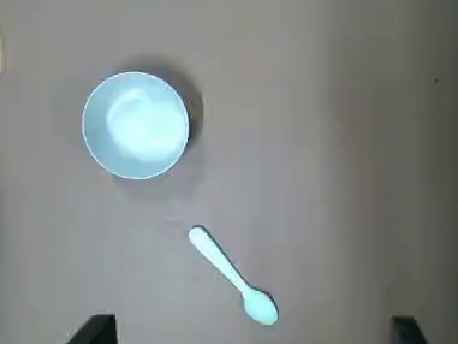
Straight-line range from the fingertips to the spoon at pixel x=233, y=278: 17.4 in.
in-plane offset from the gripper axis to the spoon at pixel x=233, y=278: Left 2.3 in; down 5.4 in.
